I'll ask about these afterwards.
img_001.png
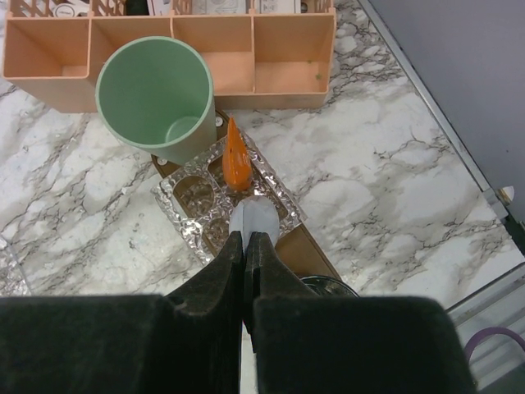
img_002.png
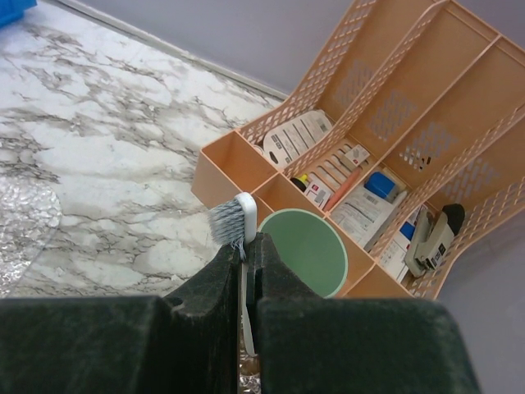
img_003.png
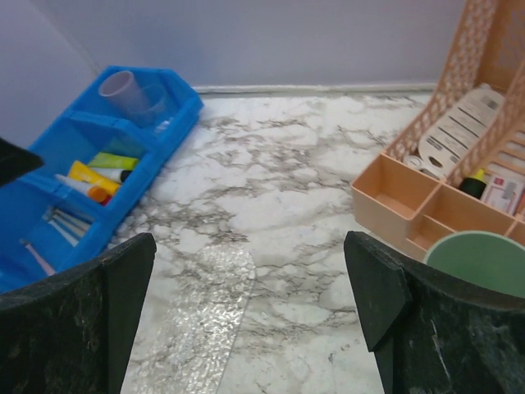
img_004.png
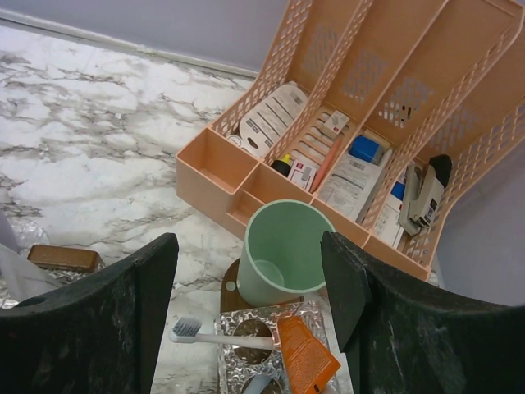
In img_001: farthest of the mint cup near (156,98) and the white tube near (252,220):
mint cup
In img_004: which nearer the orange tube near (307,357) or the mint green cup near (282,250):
orange tube
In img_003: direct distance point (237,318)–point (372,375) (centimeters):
18
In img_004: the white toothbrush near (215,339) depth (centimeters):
25
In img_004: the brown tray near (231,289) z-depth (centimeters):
38
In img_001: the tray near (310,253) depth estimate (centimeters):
35
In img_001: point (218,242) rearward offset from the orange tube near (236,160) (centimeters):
6
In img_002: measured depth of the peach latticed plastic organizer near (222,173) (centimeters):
38
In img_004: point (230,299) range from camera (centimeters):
37
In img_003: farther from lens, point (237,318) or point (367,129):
point (367,129)
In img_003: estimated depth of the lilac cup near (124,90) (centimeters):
65
